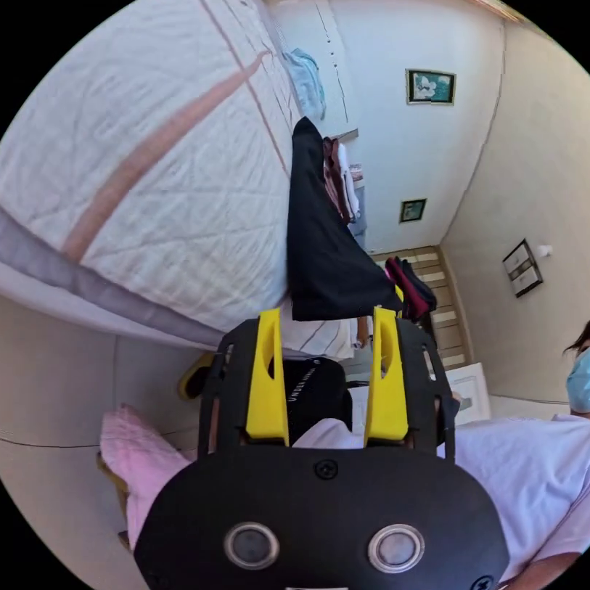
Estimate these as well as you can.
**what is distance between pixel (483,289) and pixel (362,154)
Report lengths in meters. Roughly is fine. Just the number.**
3.0

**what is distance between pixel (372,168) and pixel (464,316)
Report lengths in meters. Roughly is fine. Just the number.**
3.4

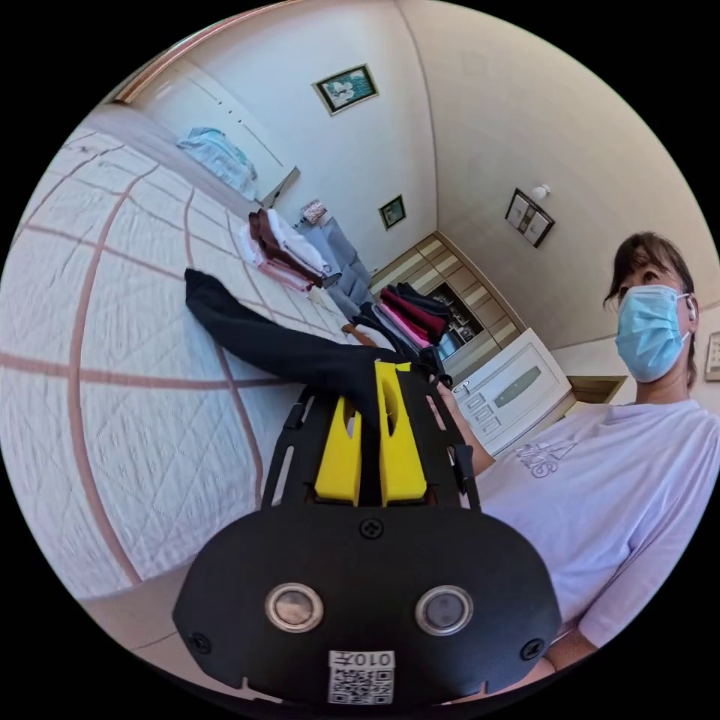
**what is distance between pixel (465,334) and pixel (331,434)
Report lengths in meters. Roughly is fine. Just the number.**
4.2

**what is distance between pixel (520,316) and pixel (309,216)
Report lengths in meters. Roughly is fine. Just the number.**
4.1

